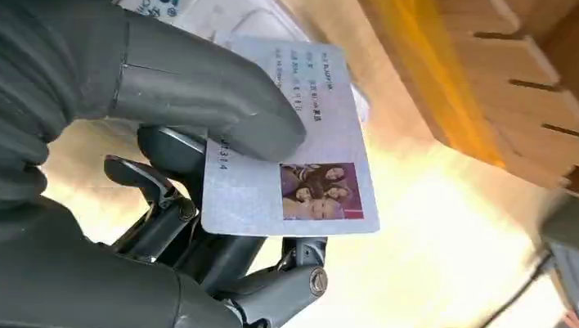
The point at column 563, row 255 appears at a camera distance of 0.406 m.
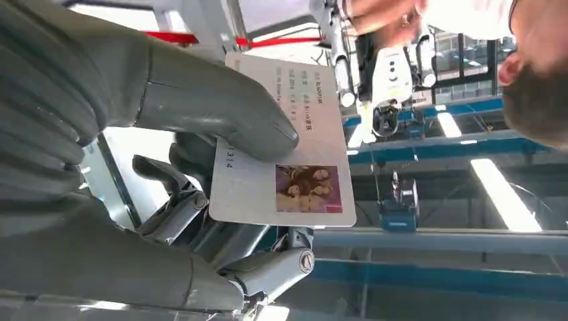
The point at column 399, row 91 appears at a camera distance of 1.908 m.
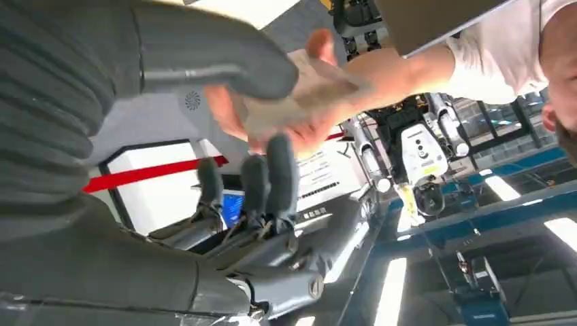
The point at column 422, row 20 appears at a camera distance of 0.216 m.
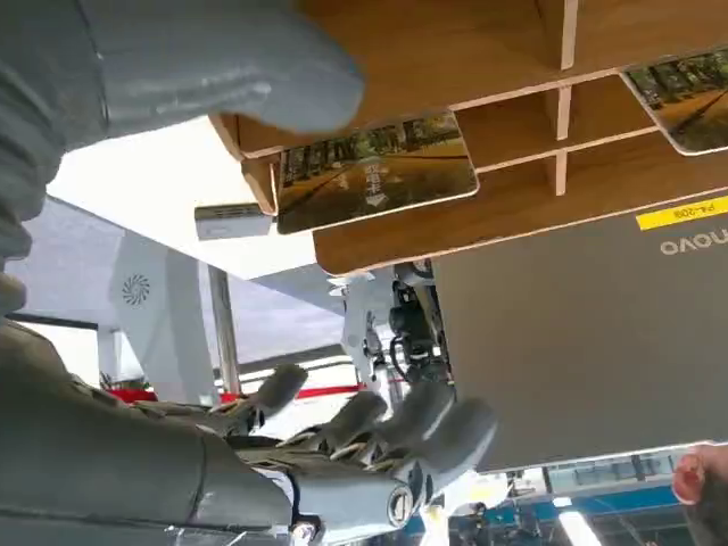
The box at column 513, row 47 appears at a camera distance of 0.152 m.
